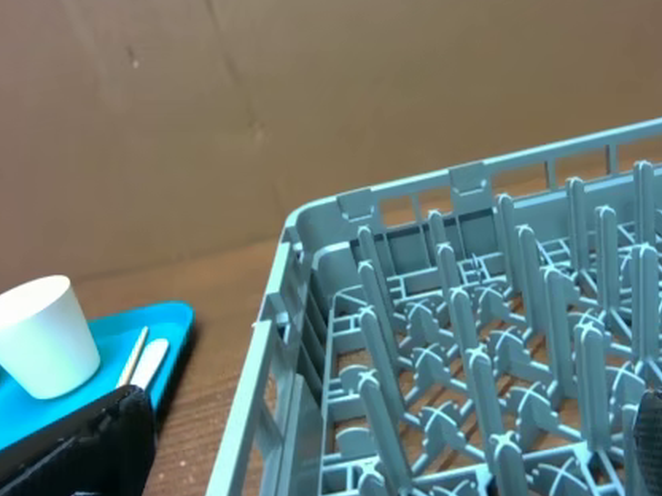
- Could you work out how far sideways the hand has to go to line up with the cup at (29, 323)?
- Left by 28.3 centimeters.
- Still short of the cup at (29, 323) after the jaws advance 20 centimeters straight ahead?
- Yes.
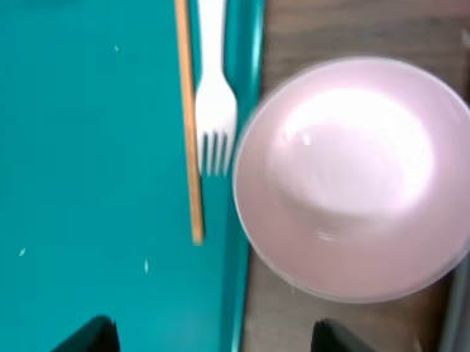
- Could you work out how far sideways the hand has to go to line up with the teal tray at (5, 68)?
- Left by 13.9 centimeters.
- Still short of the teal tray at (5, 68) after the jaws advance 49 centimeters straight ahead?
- No.
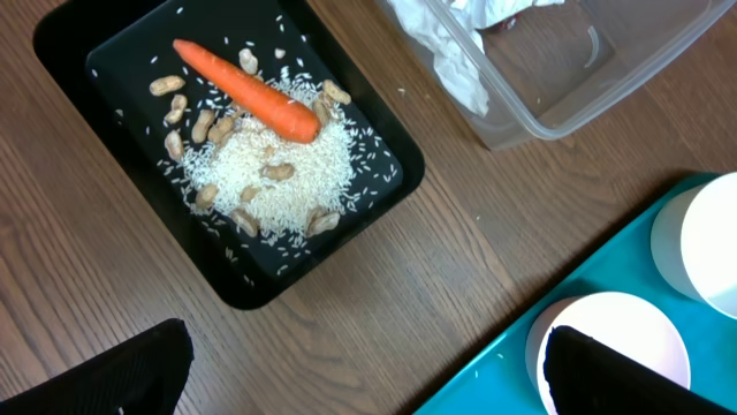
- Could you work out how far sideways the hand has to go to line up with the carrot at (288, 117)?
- Left by 6.2 centimeters.
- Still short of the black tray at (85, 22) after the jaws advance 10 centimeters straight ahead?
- Yes.
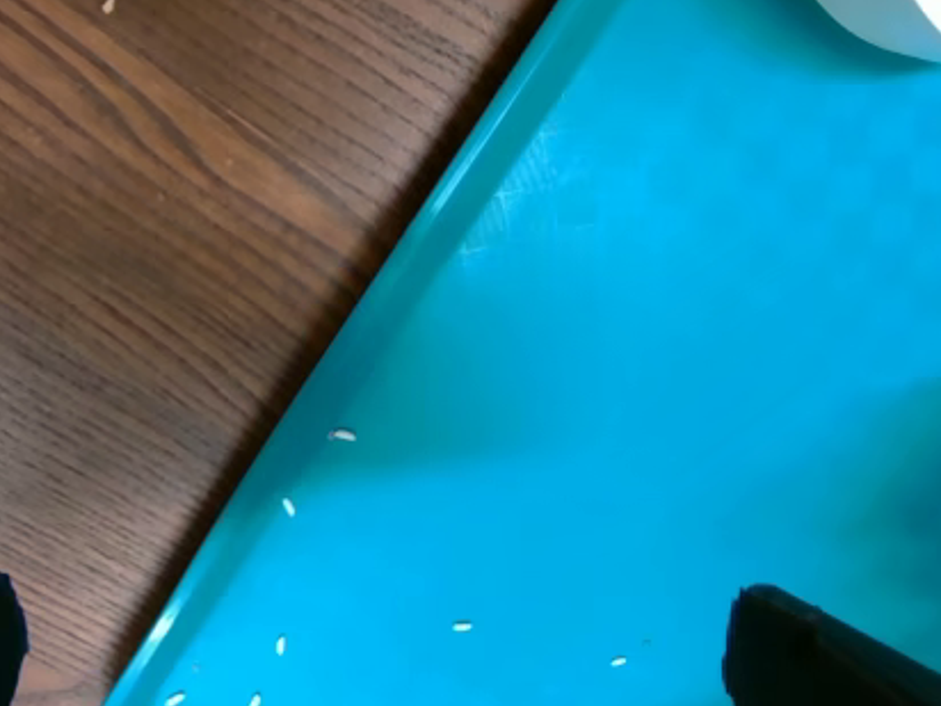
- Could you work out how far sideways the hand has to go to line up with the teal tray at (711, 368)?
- Right by 9.6 centimeters.
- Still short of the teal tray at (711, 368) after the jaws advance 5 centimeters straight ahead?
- Yes.
